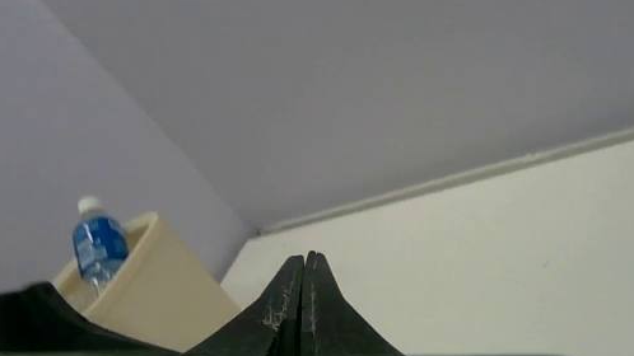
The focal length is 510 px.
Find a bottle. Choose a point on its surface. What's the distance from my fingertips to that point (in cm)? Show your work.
Where the fingertips would meet: at (306, 268), depth ~ 14.9 cm
Bottle: at (99, 243), depth ~ 62.5 cm
Forward = object depth - fingertip depth = 62.5 - 14.9 = 47.6 cm
Right of the fingertips ~ -27.5 cm
Down from the fingertips ~ 3.1 cm
Total distance = sqrt(forward**2 + right**2 + down**2) = sqrt(47.6**2 + (-27.5)**2 + 3.1**2) = 55.1 cm
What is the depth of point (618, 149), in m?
0.624
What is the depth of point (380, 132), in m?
0.824
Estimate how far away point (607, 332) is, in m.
0.451
